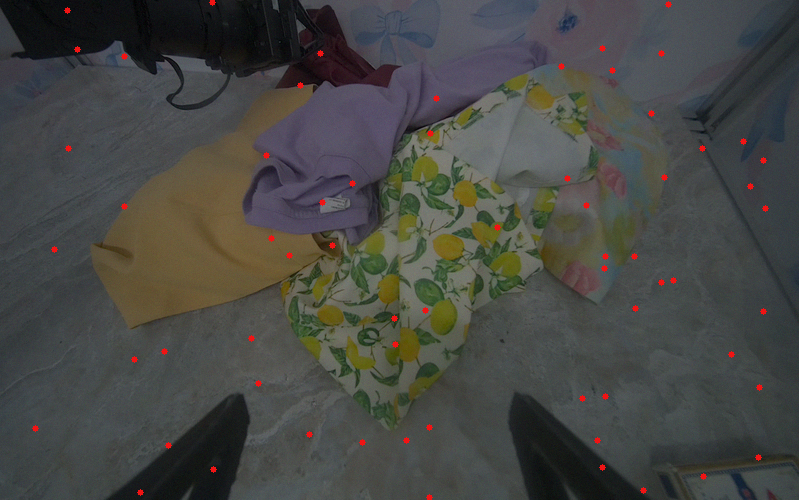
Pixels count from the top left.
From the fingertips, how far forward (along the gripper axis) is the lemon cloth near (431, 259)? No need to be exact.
5 in

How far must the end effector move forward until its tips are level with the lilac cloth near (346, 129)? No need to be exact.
9 in

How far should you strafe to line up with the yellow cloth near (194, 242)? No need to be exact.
6 in left

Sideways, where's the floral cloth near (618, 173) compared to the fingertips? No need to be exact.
10 in right

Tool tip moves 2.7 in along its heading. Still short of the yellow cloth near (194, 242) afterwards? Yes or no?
Yes

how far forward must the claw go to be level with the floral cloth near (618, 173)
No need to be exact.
9 in

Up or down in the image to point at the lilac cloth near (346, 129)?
Up

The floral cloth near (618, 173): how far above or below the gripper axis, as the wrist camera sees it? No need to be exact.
1 in up

